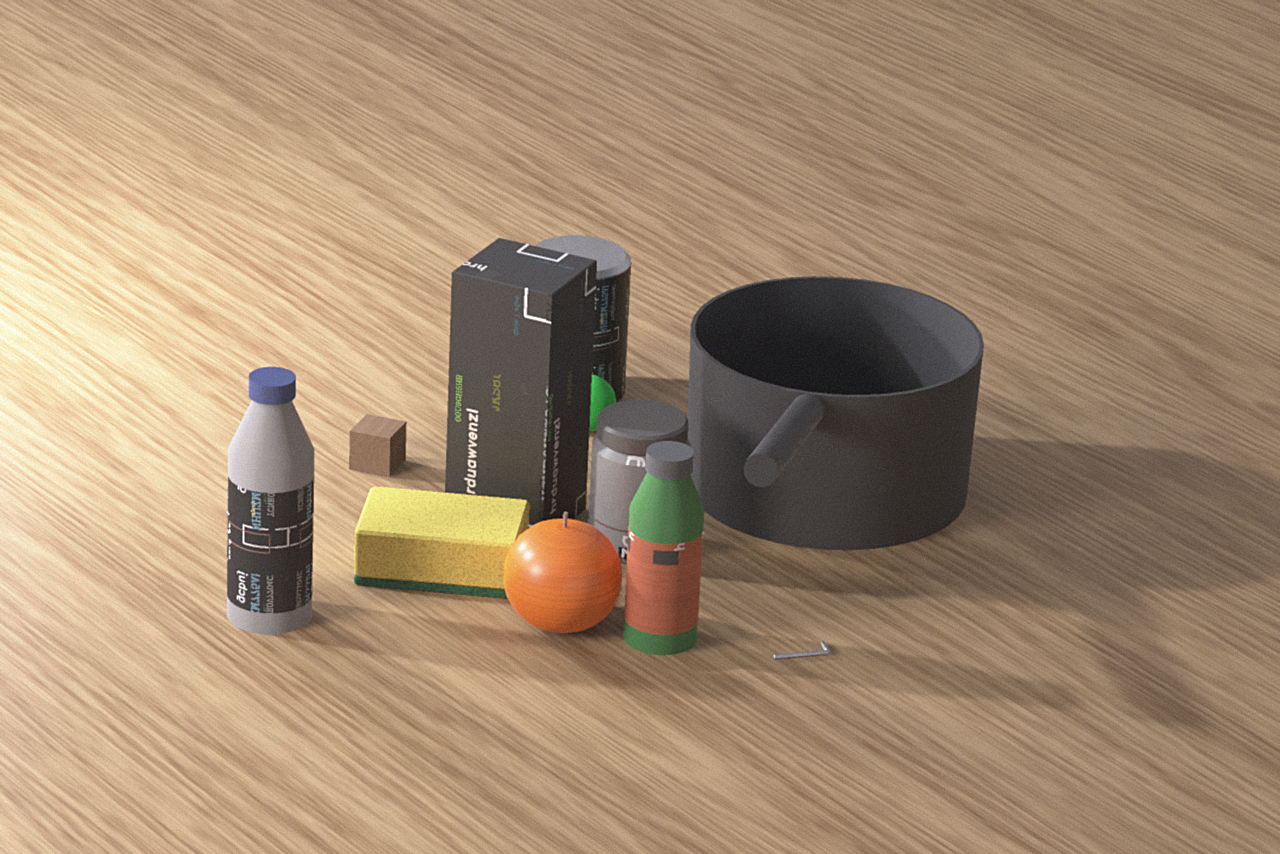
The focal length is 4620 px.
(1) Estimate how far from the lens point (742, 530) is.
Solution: 3.12 m from the camera.
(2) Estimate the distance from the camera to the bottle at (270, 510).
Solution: The camera is 2.92 m from the bottle at (270, 510).
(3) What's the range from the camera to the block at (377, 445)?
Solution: Estimated at 3.17 m.
